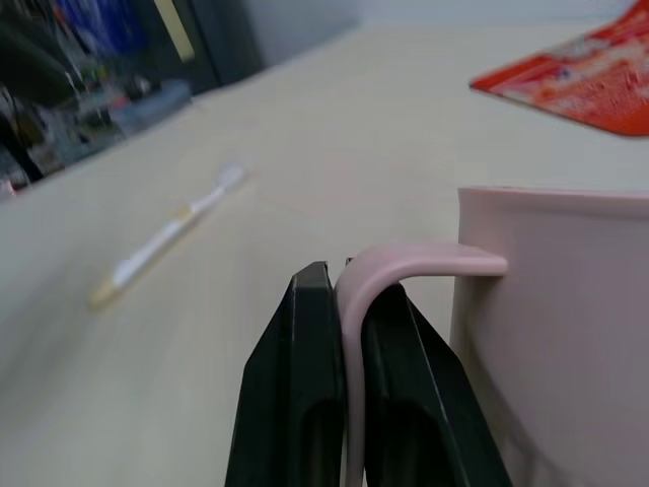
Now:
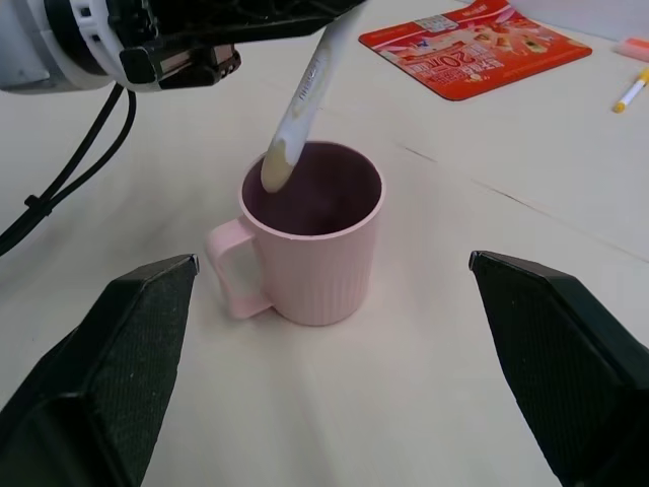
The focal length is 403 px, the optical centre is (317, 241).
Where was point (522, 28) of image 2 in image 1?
out of view
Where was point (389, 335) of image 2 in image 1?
out of view
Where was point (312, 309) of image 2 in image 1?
out of view
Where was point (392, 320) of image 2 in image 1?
out of view
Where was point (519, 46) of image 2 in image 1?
out of view
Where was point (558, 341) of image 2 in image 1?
on the gripper
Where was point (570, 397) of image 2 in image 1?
on the gripper
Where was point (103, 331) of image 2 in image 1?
on the gripper
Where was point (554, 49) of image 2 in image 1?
out of view
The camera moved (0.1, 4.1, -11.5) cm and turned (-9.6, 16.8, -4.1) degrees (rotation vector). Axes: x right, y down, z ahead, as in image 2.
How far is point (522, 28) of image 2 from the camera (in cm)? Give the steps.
Match in image 1: out of view, so can't triangulate
Depth: about 61.7 cm
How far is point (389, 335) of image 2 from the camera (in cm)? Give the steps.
Match in image 1: out of view, so can't triangulate
Depth: about 27.1 cm
